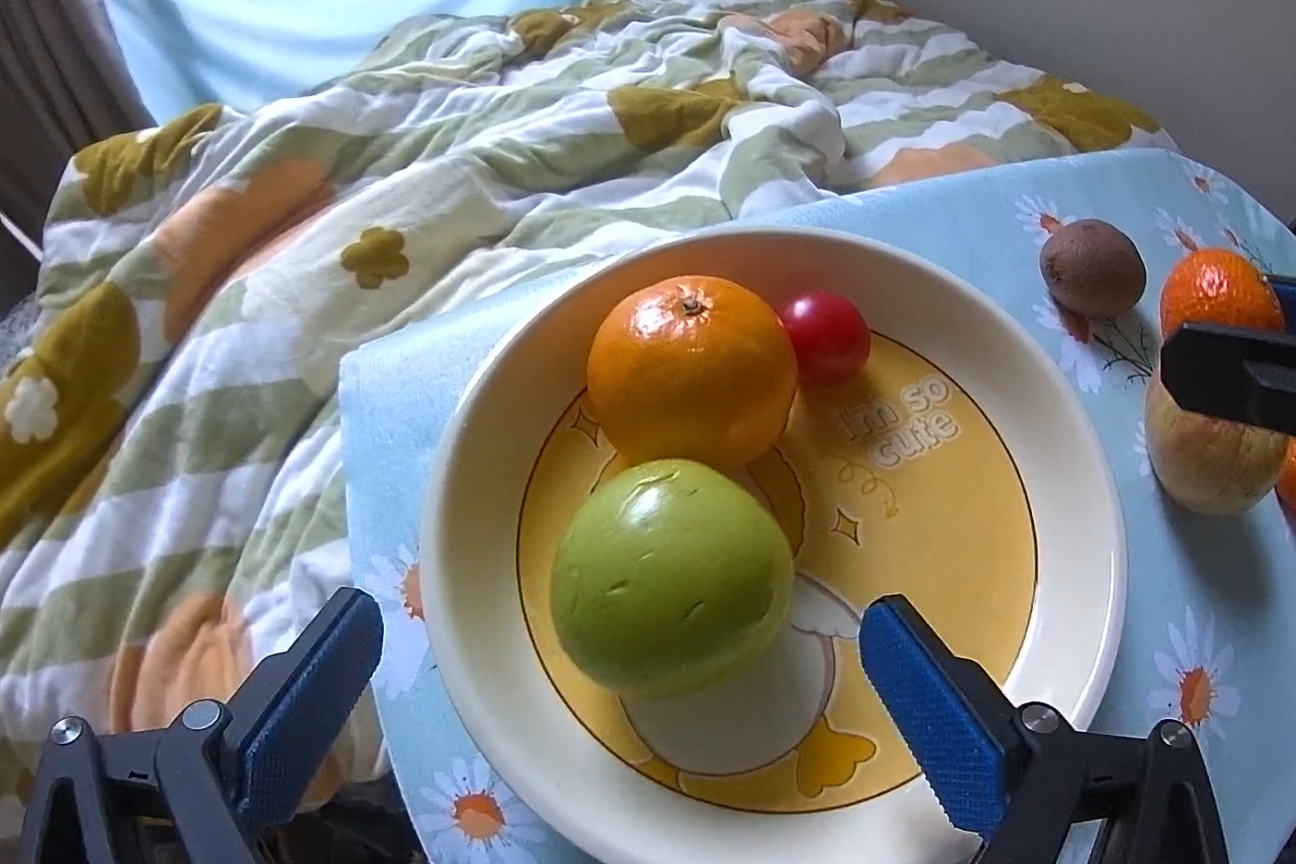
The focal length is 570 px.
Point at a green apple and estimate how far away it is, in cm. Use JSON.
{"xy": [671, 574], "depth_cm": 10.7}
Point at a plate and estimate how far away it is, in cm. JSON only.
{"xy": [948, 478], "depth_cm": 16.1}
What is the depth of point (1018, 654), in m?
0.128
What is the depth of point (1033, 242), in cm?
22.4
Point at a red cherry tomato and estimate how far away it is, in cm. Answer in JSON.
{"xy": [824, 324], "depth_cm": 16.7}
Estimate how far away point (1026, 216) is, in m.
0.235
